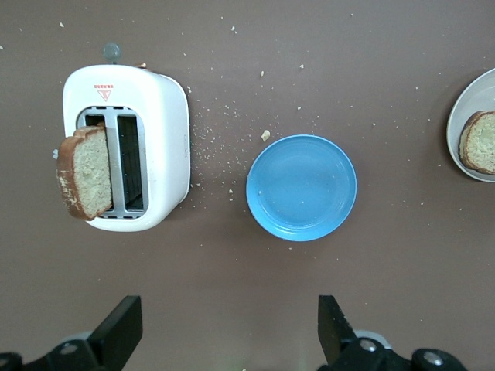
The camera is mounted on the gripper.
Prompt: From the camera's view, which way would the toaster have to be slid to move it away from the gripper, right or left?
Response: Left.

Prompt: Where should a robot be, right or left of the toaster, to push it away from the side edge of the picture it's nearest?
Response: Left.

